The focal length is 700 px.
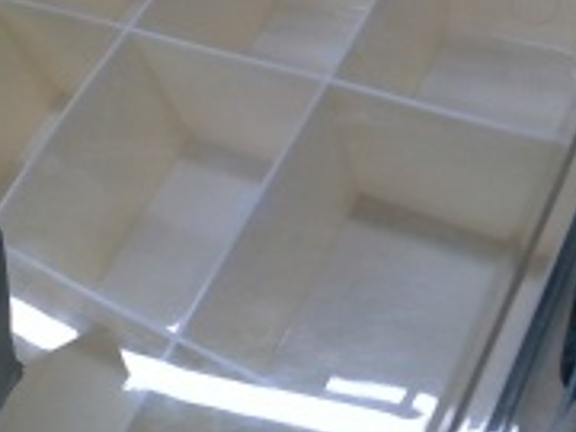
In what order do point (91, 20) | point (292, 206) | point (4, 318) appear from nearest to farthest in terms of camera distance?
point (4, 318)
point (292, 206)
point (91, 20)

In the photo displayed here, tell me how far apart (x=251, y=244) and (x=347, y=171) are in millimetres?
38

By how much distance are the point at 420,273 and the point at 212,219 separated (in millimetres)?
58

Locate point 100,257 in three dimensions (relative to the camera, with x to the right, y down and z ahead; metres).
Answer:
(-0.052, 0.011, 0.187)

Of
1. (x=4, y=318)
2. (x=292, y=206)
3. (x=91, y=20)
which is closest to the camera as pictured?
(x=4, y=318)

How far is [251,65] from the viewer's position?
0.157 metres

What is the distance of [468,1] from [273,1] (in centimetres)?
5.9

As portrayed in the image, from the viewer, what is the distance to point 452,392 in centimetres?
16.0

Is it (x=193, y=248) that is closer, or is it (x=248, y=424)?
(x=248, y=424)

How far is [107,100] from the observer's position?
0.171m

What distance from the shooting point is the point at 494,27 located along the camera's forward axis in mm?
199

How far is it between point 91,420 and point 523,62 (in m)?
0.149

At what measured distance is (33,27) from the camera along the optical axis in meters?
0.193

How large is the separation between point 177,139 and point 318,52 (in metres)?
0.050

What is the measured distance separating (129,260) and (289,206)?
0.197ft

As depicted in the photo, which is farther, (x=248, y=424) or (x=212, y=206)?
(x=212, y=206)

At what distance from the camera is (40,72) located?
21.4 cm

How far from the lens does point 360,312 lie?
17.2 cm

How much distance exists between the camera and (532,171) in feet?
0.461

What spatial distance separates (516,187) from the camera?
0.488 ft

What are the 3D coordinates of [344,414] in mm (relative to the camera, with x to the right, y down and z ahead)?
(13, 46, 162)

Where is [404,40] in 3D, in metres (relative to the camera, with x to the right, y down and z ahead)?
(0.029, -0.045, 0.183)

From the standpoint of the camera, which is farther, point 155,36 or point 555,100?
point 555,100
